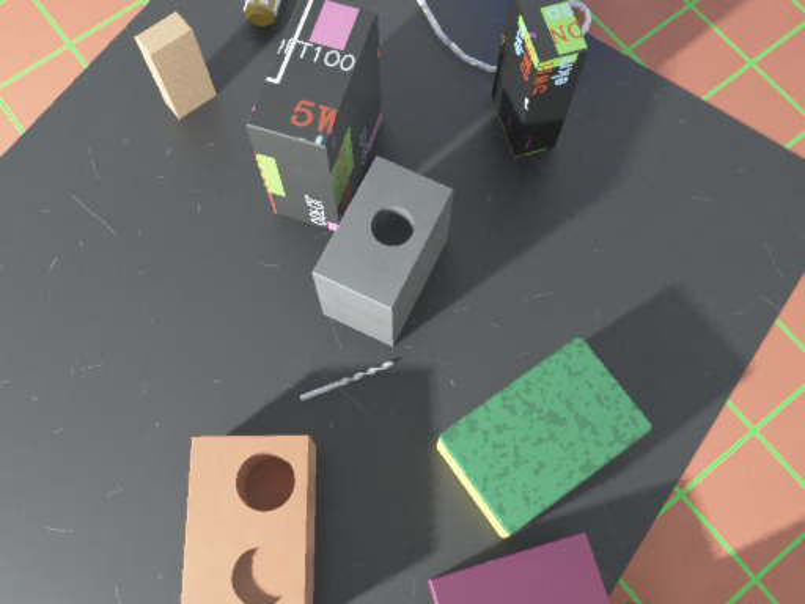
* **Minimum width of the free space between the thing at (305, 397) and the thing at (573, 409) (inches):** 2 inches
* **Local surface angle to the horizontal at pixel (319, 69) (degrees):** 0°
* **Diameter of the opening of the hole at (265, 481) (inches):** 1 inch
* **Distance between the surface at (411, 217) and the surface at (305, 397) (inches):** 4 inches
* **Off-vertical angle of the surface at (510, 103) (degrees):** 0°
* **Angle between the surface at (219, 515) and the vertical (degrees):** 90°
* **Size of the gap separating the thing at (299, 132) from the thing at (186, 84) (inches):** 2 inches
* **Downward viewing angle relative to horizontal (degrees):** 72°
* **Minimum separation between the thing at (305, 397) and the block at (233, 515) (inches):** 1 inch
